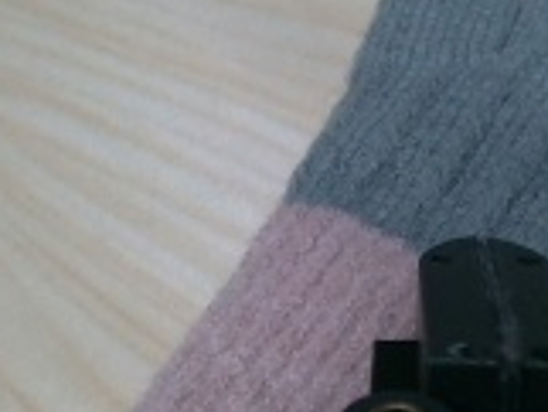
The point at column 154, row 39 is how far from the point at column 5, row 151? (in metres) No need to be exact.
0.04 m
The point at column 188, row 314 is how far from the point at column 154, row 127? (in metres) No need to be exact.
0.04 m
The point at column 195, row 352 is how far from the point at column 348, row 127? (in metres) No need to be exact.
0.05 m
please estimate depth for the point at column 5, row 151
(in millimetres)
Looks like 160 mm.
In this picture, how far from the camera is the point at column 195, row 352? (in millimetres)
Depth: 128 mm.
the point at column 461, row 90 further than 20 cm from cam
no
